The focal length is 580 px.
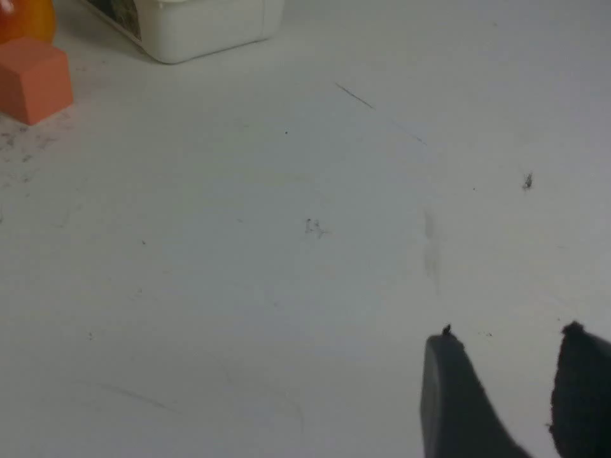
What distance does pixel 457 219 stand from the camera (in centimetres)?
30.0

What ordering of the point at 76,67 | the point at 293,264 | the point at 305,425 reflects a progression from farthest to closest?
the point at 76,67, the point at 293,264, the point at 305,425

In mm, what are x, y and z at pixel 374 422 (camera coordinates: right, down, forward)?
(26, 73, 218)

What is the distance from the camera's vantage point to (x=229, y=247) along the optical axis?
27.7 centimetres

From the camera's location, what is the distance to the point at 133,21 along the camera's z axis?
0.382m

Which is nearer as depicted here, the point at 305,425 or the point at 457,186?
the point at 305,425

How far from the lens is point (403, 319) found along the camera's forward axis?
25.3 cm

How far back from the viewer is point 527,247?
286 mm

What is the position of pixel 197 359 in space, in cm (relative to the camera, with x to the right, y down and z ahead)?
(-4.3, 5.2, 23.0)

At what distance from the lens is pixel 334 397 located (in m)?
0.224

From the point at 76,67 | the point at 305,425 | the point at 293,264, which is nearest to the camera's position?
the point at 305,425

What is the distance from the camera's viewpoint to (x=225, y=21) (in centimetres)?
39.1

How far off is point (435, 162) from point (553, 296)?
0.105 m

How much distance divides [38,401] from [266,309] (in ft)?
0.315

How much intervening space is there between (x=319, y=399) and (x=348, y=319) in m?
0.041

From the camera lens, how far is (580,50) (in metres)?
0.434

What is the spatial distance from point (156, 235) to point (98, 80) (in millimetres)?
148

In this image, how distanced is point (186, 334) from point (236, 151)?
0.130m

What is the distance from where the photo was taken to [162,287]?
0.834ft

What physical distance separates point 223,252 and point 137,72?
173 millimetres

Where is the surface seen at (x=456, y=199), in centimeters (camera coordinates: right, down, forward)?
(8.0, -1.6, 31.1)

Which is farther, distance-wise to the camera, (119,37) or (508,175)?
(119,37)
